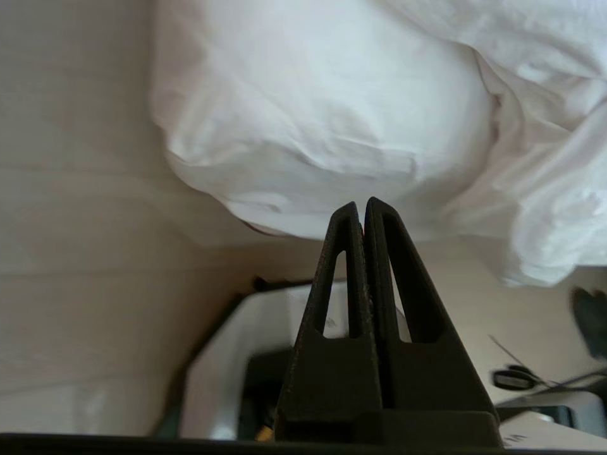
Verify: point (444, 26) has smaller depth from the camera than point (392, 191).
Yes

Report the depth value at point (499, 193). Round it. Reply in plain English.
Relative to the camera, point (499, 193) sits at a depth of 0.44 metres.

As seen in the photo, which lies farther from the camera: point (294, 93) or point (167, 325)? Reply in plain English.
Of the two, point (294, 93) and point (167, 325), the farther is point (167, 325).

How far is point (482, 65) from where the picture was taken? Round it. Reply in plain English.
The estimated depth of point (482, 65) from the camera is 0.47 metres.

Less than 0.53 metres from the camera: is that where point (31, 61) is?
No

